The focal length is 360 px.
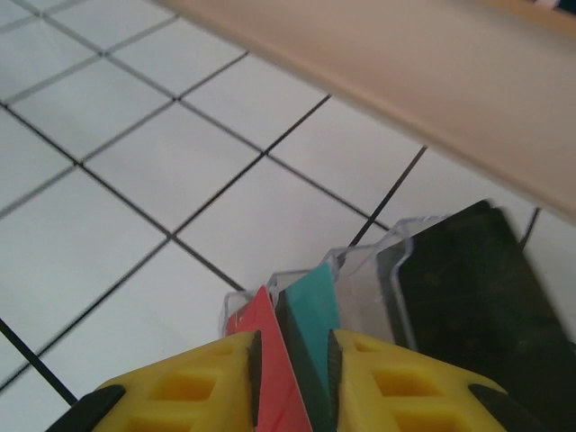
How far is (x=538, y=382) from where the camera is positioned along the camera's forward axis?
0.332ft

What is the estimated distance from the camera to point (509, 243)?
11.5 cm

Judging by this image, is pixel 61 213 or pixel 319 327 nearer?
pixel 319 327

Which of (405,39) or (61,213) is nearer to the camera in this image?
(61,213)

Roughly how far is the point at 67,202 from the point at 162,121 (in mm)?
99

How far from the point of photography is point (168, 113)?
30.3cm

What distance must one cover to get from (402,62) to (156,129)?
215 mm

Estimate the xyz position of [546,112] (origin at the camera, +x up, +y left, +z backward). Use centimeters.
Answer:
(8.0, -19.1, -26.0)

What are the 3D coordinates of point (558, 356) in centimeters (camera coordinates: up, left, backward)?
(-3.9, -7.6, -9.9)

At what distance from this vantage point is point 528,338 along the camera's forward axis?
4.13 inches

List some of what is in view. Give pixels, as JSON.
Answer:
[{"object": "red card", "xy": [270, 364]}, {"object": "tray", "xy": [396, 236]}]

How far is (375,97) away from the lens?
33.1 cm

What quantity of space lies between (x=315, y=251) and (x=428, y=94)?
0.580 feet

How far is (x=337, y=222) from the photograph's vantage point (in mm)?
255

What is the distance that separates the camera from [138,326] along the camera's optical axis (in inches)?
8.05

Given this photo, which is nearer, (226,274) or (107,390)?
(107,390)

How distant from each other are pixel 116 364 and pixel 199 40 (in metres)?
0.315

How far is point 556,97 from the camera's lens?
251 mm
